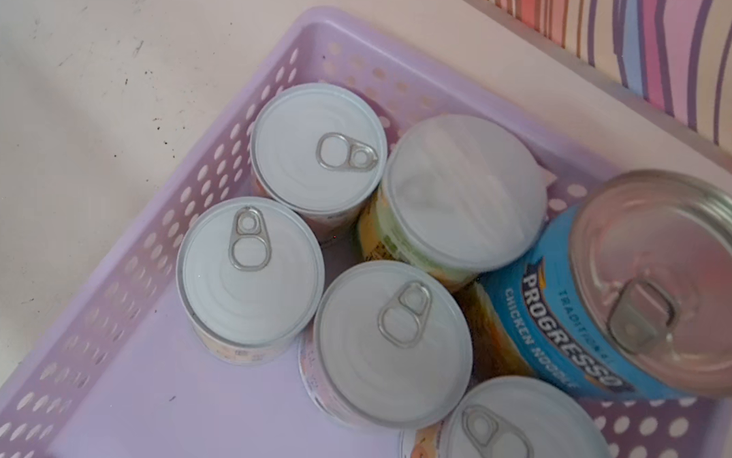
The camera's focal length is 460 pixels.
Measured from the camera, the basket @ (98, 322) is 20.2 centimeters away.
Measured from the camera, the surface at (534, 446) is 23.5 centimeters away.
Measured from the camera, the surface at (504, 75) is 39.9 centimeters away.
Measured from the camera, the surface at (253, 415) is 25.7 centimeters away.
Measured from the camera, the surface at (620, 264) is 22.2 centimeters away.
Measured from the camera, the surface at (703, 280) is 22.6 centimeters away.
